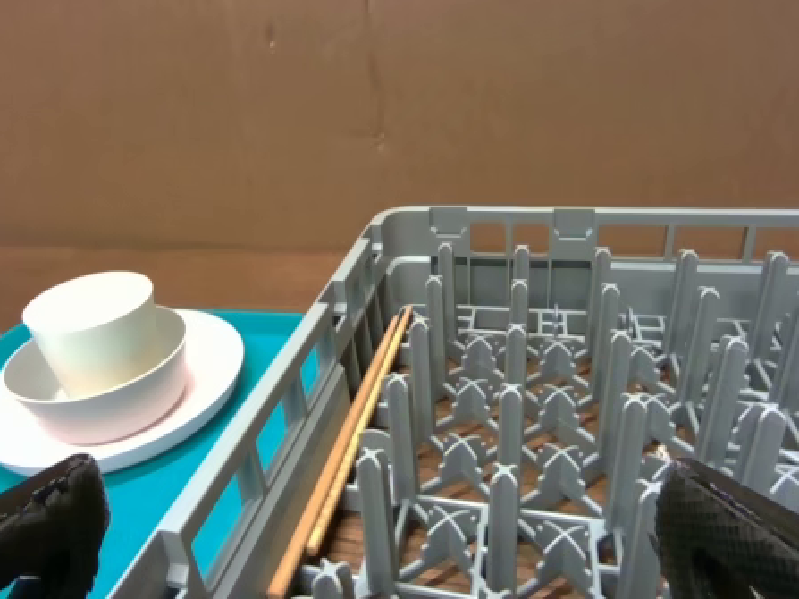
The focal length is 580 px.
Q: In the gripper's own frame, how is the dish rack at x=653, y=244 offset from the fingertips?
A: right 0.209 m, down 0.093 m and forward 0.346 m
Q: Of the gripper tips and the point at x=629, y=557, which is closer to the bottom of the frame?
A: the point at x=629, y=557
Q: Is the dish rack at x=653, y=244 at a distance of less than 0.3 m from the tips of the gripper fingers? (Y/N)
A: N
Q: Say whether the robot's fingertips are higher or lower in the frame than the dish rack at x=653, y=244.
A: lower
